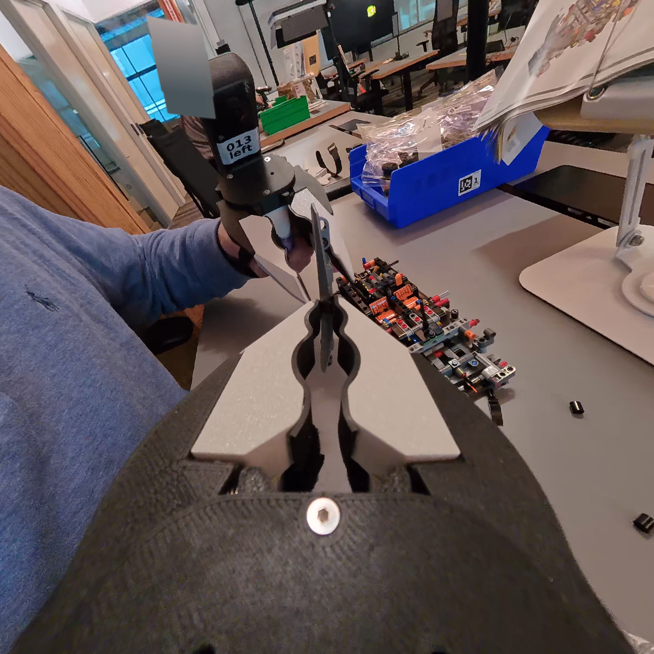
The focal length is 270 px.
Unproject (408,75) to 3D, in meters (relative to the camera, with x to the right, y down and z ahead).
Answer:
(0.996, -3.088, 3.364)

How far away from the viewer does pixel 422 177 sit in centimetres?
43.8

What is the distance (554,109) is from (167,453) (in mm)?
369

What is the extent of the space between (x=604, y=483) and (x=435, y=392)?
211 mm

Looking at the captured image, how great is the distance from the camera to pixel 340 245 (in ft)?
0.770

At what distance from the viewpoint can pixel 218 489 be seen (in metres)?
0.057

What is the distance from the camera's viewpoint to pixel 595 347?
0.252 m

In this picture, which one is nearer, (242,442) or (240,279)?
(242,442)

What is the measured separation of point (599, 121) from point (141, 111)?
6557 mm

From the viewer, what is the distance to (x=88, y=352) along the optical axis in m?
0.257

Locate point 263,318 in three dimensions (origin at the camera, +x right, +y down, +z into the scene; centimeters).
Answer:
(-10.2, -1.4, 44.2)

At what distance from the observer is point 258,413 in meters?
0.073

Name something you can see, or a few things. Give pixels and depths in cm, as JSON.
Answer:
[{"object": "booklet", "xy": [566, 53], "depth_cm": 22.9}]

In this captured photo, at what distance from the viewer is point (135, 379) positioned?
11.63 inches

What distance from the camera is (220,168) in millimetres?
259

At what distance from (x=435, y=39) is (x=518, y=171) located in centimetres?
550.1

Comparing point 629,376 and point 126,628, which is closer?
point 126,628

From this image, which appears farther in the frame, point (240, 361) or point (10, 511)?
point (10, 511)
